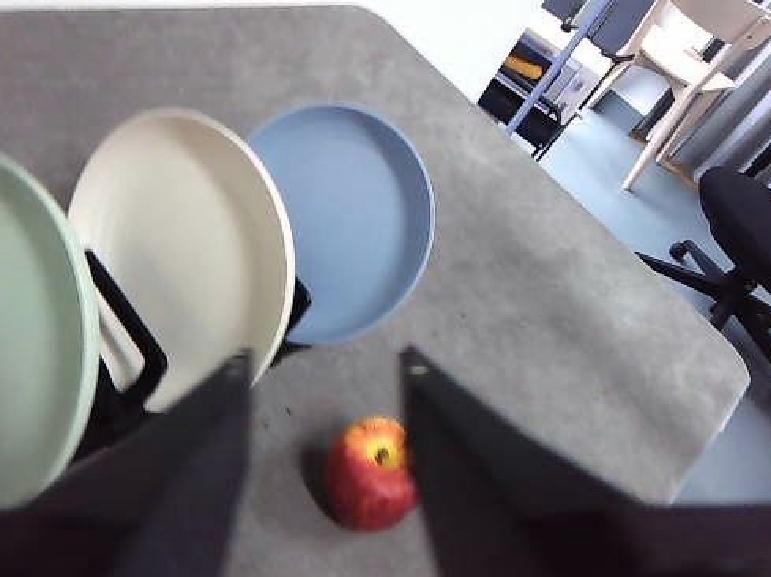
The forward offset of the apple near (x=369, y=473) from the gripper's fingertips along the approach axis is 28.4cm.
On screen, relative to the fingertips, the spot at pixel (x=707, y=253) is higher.
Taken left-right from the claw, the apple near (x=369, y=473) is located 2.9cm right.
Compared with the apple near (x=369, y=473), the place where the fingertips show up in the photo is higher.
